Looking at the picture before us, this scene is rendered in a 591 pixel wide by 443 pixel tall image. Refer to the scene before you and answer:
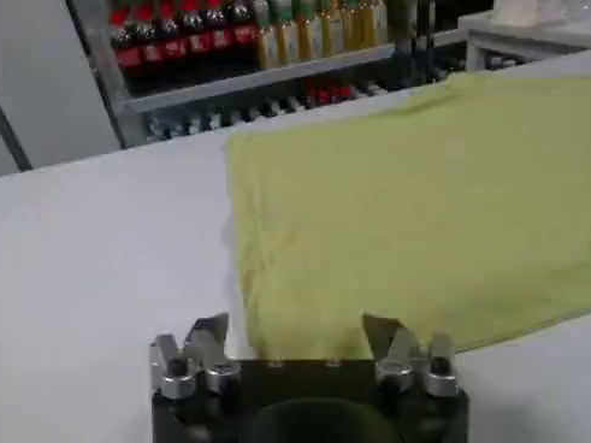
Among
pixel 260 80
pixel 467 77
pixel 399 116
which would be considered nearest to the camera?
pixel 399 116

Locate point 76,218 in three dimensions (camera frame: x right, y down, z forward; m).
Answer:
(-0.253, -0.003, 0.442)

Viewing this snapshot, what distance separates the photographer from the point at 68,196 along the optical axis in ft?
1.644

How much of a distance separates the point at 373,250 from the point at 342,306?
0.064 m

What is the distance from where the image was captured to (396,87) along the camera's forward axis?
139.8 centimetres

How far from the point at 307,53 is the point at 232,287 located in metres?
1.158

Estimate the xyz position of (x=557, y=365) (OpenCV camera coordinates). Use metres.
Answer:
(0.136, 0.075, 0.212)

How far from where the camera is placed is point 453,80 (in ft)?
2.115

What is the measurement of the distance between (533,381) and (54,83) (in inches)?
78.73

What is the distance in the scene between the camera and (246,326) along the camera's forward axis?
261 mm

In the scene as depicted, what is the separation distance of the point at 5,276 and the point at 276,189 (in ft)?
0.904

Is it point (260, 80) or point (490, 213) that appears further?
point (260, 80)

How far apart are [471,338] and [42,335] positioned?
0.295m

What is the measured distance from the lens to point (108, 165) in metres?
0.578

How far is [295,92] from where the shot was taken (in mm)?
1498

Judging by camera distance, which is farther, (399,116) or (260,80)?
(260,80)

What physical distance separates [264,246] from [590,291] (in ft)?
0.731

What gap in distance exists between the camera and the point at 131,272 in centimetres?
33.6

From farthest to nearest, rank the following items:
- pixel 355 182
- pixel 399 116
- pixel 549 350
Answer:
pixel 399 116 > pixel 355 182 > pixel 549 350

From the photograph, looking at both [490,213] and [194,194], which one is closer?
[490,213]

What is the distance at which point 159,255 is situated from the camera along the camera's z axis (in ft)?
1.162

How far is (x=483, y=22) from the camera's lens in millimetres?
1084

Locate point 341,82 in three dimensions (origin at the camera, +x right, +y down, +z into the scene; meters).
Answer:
(0.166, -0.512, 1.481)
